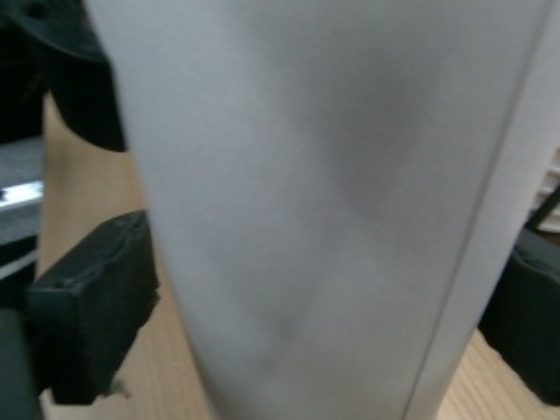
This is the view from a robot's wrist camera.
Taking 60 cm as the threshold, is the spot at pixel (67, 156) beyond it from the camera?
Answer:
Nope
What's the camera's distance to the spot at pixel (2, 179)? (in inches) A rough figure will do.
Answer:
The camera is 45 in from the spot at pixel (2, 179).
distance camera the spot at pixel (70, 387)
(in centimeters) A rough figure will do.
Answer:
Maybe 7 cm.
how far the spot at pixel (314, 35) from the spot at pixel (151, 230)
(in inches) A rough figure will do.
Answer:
Around 2 in, point to point.
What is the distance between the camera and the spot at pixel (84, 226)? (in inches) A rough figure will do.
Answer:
That's 10 in.
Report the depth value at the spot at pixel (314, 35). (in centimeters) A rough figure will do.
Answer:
Looks like 4 cm.
